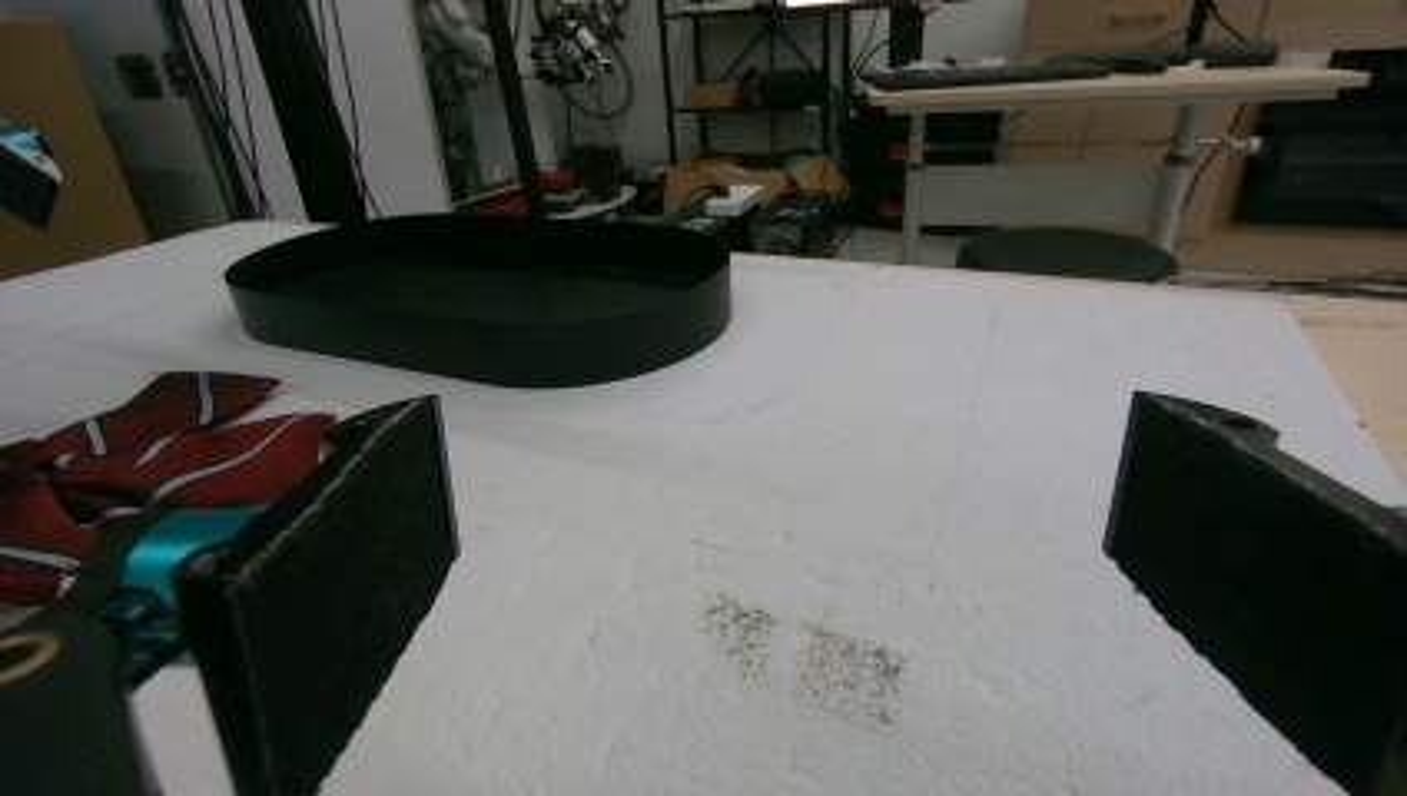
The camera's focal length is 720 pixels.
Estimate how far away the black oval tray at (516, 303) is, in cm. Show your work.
Real size: about 25.4 cm
Opposite edges: (229, 290), (727, 311)
Size in pixels = sqrt((727 - 229)^2 + (311 - 290)^2) = 498 px
Distance = focal length * real size / size in pixels = 720 * 25.4 / 498 = 36.7 cm
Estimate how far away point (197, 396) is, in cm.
29.4
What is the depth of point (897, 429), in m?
0.26
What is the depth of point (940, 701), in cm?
15.5
